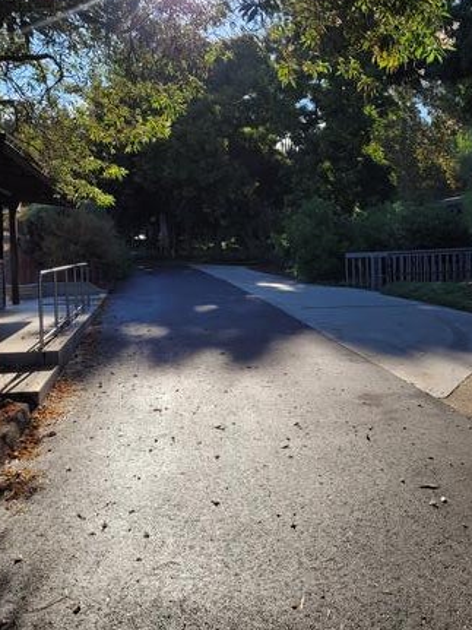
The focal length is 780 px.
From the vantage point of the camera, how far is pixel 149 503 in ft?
16.6

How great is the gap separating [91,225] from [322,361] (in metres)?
18.6

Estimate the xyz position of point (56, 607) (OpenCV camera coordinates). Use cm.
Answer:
(-83, 135, 366)

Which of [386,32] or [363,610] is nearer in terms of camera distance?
[363,610]

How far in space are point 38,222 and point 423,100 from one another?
14854 mm

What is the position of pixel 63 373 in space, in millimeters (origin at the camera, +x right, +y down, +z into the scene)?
(-2176, 734, 9869)

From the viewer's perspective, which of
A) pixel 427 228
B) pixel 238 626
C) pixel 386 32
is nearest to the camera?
pixel 238 626

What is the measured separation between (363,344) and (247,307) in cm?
620

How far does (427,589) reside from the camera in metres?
3.75

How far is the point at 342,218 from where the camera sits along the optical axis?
86.3 feet

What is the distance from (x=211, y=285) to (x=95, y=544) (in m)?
21.2

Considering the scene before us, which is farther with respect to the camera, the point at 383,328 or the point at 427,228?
the point at 427,228

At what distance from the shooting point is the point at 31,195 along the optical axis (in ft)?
56.5

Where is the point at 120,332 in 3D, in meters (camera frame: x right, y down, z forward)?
(-2.06, 0.31, 13.89)

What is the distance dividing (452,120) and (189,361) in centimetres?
2622

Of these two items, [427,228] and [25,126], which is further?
[427,228]

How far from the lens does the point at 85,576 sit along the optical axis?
398cm

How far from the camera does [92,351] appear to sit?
11768 millimetres

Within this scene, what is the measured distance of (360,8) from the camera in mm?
6530

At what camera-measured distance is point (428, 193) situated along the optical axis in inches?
1963

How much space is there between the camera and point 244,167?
1798 inches

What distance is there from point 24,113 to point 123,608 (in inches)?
392

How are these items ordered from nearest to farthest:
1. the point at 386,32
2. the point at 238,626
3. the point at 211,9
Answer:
the point at 238,626
the point at 386,32
the point at 211,9
